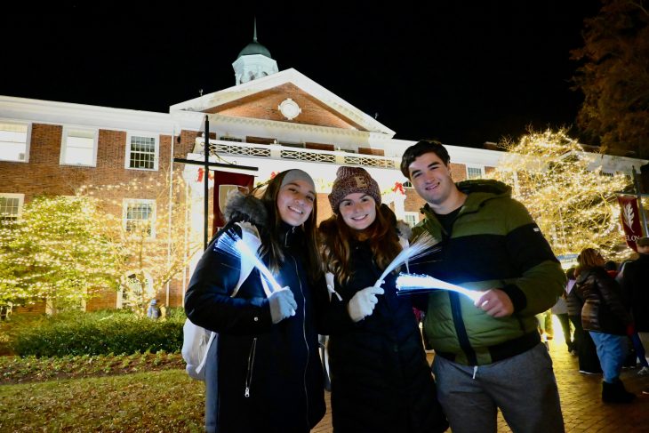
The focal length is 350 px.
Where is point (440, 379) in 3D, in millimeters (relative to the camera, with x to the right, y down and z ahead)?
(776, 1088, 2367)

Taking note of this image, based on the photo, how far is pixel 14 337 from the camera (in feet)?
36.4

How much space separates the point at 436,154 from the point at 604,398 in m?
5.38

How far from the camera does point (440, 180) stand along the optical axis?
8.36 feet

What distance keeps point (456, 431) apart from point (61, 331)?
38.1ft

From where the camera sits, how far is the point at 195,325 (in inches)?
83.0

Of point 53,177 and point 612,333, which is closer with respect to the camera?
point 612,333

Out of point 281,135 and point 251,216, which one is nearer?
point 251,216

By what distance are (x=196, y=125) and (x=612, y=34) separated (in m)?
20.8

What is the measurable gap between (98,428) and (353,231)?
4.58 meters

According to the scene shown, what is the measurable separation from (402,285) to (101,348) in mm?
10811

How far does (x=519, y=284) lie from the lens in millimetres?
2074

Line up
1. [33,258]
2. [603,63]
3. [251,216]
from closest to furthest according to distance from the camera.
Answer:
[251,216], [33,258], [603,63]

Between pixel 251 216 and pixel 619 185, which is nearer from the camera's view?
pixel 251 216

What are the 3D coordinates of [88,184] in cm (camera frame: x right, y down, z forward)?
(-1188, -161, 1781)

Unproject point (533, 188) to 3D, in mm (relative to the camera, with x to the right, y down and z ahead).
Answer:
(10479, -1379, 17719)

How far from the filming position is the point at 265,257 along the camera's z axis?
2.25 metres

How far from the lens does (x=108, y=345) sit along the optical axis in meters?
9.95

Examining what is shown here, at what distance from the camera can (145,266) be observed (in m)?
16.8

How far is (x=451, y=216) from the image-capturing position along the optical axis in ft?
8.45

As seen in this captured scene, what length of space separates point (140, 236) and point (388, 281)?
50.4 feet

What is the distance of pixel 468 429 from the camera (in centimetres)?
220

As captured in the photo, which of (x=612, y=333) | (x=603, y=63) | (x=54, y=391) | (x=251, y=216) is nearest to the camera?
(x=251, y=216)
